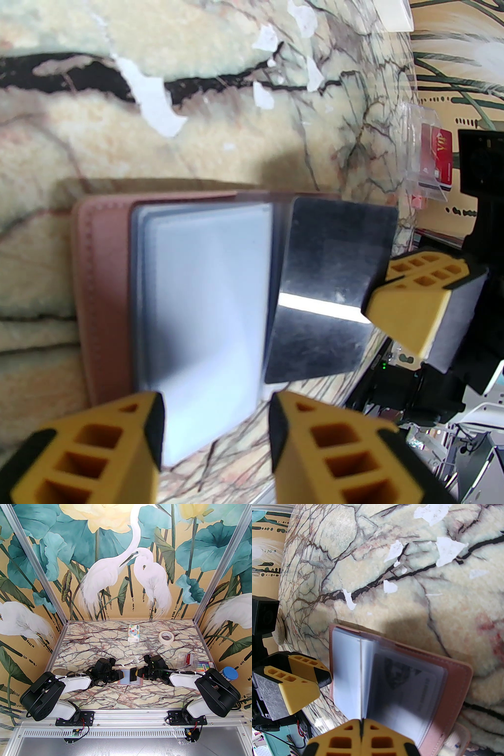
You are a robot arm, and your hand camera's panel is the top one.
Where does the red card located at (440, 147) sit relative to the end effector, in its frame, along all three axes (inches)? 13.0 inches to the right, then 1.4 inches up, then 12.0 inches forward
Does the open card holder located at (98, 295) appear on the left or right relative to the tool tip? left
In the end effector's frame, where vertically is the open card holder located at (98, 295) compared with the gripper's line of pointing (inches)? 1.4 inches up
